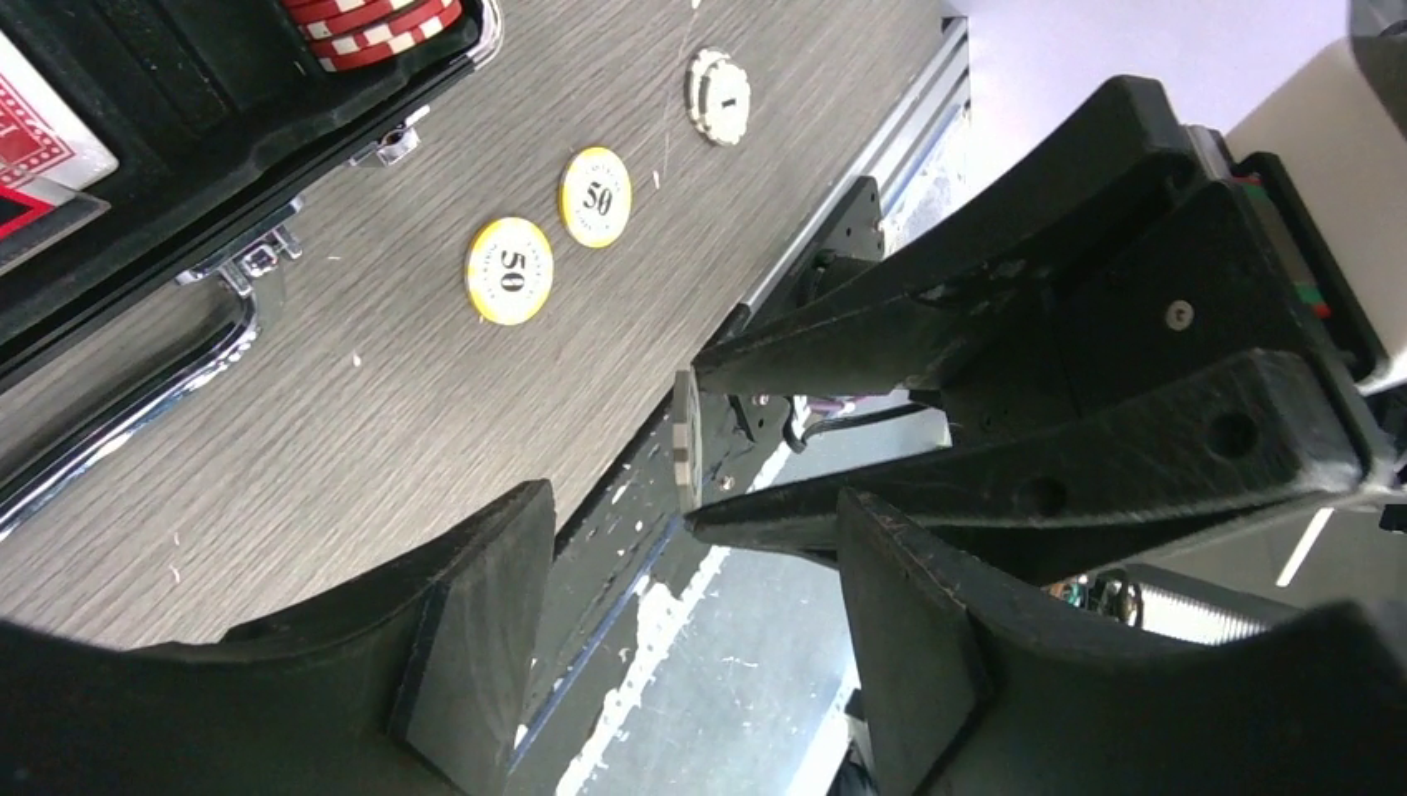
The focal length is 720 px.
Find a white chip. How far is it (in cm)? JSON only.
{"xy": [510, 249], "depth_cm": 26.5}
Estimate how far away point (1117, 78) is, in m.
0.137
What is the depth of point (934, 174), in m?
0.605
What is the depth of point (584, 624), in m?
0.358
